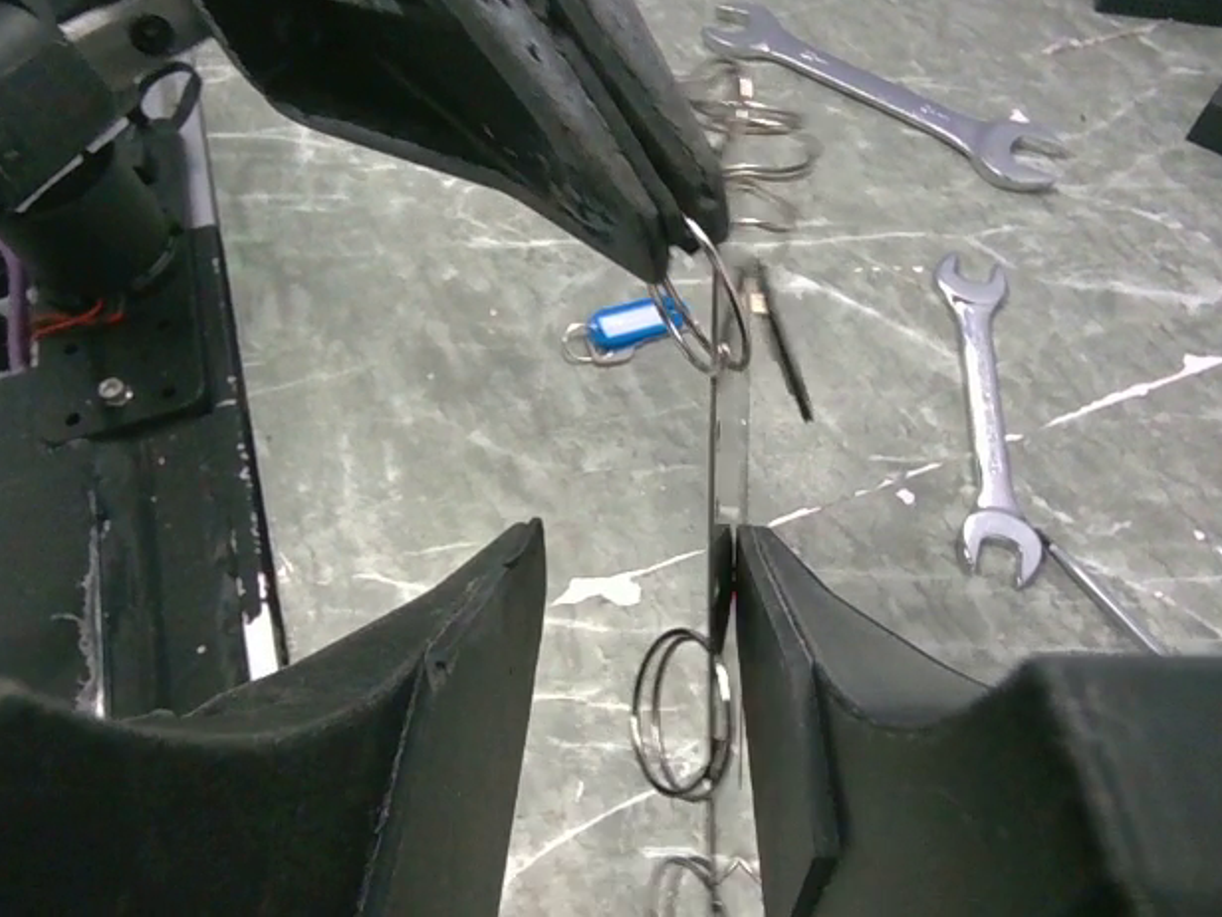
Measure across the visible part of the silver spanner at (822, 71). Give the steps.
True span ~ 19.4 cm
Edge pixels: (716, 26), (1015, 155)
Span in the image = sqrt((1015 - 716)**2 + (155 - 26)**2) = 326 px
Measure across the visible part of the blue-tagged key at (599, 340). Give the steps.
True span ~ 4.9 cm
Edge pixels: (563, 352), (663, 319)
Span in the image = sqrt((663 - 563)**2 + (352 - 319)**2) = 105 px
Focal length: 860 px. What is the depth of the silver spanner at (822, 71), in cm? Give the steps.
Distance = focal length * true span / span in the image = 860 * 19.4 / 326 = 51.2 cm
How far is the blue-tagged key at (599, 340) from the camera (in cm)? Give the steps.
Distance = focal length * true span / span in the image = 860 * 4.9 / 105 = 40.1 cm
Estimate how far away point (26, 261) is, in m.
0.38
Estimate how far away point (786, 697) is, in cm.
8.5
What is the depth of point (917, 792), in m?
0.05
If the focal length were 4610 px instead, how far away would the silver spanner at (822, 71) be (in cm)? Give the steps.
Distance = focal length * true span / span in the image = 4610 * 19.4 / 326 = 274.3 cm
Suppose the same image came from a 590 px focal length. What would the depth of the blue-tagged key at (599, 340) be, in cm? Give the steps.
Distance = focal length * true span / span in the image = 590 * 4.9 / 105 = 27.5 cm
